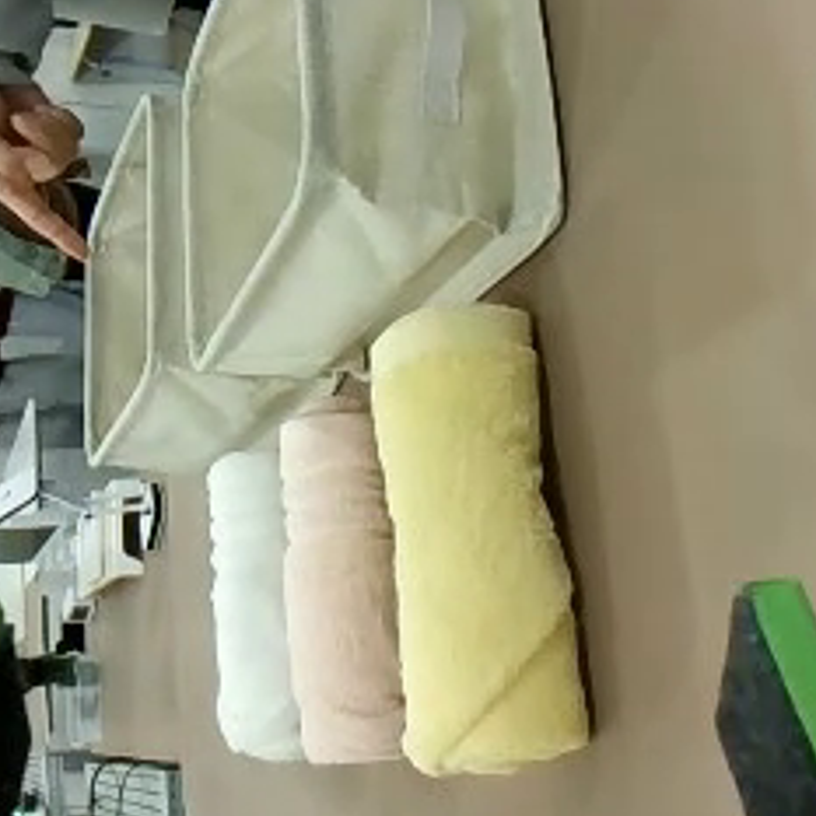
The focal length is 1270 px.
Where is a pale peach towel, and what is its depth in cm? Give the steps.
Position in the image: (334, 485)
Edges: (328, 405), (350, 761)
Apparent size = √((350 - 328)² + (761 - 405)²) = 357 px
Actual size ≈ 20.6 cm
Distance = focal length × actual size / apparent size = 1270 × 20.6 / 357 = 73.3 cm
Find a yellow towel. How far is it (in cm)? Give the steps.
Position in the image: (488, 635)
Edges: (458, 310), (499, 767)
Apparent size = √((499 - 458)² + (767 - 310)²) = 459 px
Actual size ≈ 20.7 cm
Distance = focal length × actual size / apparent size = 1270 × 20.7 / 459 = 57.3 cm
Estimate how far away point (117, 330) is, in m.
1.077
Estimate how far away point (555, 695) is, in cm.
52.5
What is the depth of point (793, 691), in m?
0.108
